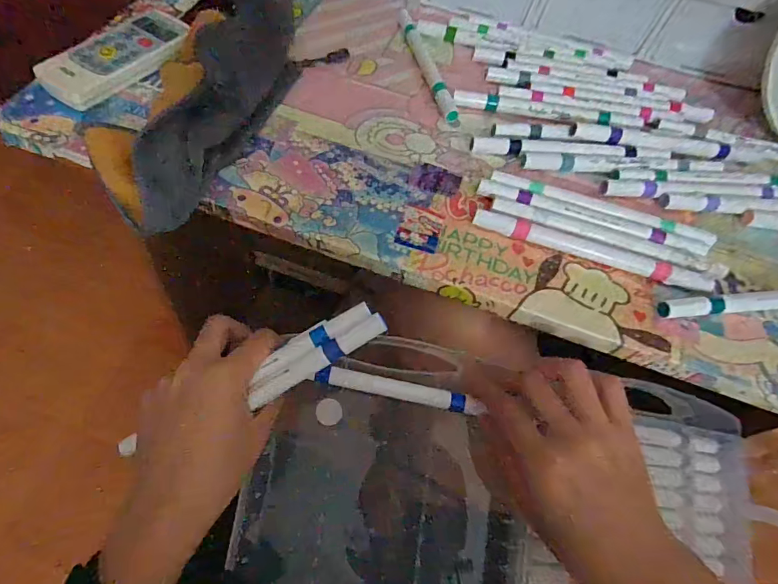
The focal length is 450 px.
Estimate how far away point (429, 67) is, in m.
0.411
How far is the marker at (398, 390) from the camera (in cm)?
32.1
